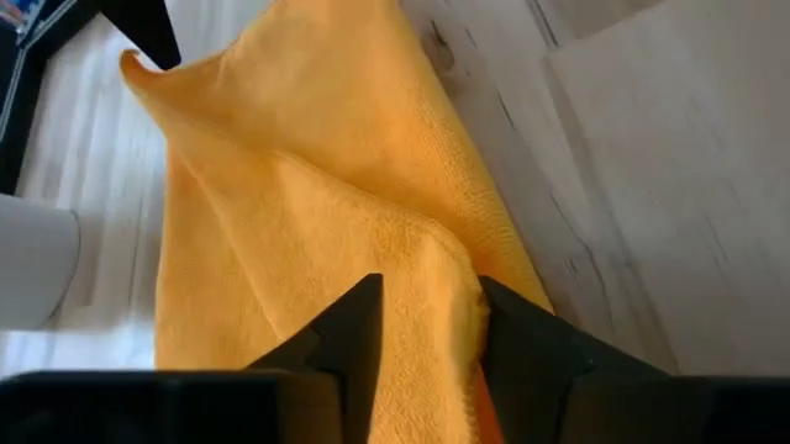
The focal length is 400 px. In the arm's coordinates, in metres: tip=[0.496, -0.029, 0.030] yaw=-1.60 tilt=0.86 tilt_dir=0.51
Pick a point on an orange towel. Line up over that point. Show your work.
Orange towel: pixel (431, 267)
Going straight down, the gripper lands at: (449, 300)
Gap right in the picture ≈ -0.008 m
Gap up in the picture ≈ 0.013 m
Picture right, in the arm's axes = (cos(yaw), sin(yaw)) = (cos(-1.60), sin(-1.60)) = (-0.029, -1.000)
Picture up, in the arm's axes = (-sin(yaw), cos(yaw)) = (1.000, -0.029)
Move = gap right × picture right + gap up × picture up = -0.008 × (-0.029, -1.000) + 0.013 × (1.000, -0.029) = (0.013, 0.008) m
Target = tip + move = (0.496, -0.029) + (0.013, 0.008) = (0.509, -0.021) m
Distance to move = √(0.013² + 0.008²) = 0.015 m
Lined up before moving (within 0.02 m)? 0.015 < 0.02, so yes
